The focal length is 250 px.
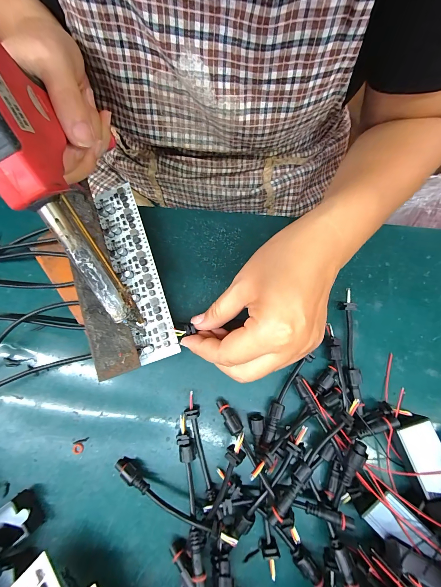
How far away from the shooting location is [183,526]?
0.20m

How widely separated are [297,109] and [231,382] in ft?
0.79

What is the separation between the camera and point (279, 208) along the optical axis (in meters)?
0.33

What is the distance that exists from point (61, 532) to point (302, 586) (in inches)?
7.56

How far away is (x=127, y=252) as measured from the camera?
9.20 inches

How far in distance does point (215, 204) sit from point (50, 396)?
27.6 cm

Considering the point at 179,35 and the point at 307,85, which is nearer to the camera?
the point at 179,35

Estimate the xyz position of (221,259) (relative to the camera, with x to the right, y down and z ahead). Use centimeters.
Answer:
(-0.1, -3.5, 25.8)

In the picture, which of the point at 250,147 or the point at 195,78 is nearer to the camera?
the point at 195,78

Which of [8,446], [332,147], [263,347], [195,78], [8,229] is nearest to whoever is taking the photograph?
[263,347]

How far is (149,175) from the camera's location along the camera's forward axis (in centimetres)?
30.4

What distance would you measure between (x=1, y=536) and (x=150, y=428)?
13.9 cm

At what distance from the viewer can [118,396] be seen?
0.732 feet

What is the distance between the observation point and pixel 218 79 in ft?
0.63

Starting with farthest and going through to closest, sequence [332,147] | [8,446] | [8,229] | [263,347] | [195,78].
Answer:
[332,147]
[8,229]
[8,446]
[195,78]
[263,347]

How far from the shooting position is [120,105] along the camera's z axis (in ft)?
0.74

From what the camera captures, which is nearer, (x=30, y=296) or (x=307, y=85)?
(x=307, y=85)

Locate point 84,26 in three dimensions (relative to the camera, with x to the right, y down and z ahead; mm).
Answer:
(-103, -201, 181)

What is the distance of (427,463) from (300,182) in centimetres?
30.1

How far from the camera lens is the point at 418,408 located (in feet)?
0.74

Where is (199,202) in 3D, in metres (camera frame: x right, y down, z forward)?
(-0.028, -0.118, 0.322)

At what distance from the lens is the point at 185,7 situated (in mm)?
164

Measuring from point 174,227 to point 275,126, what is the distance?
0.13 m
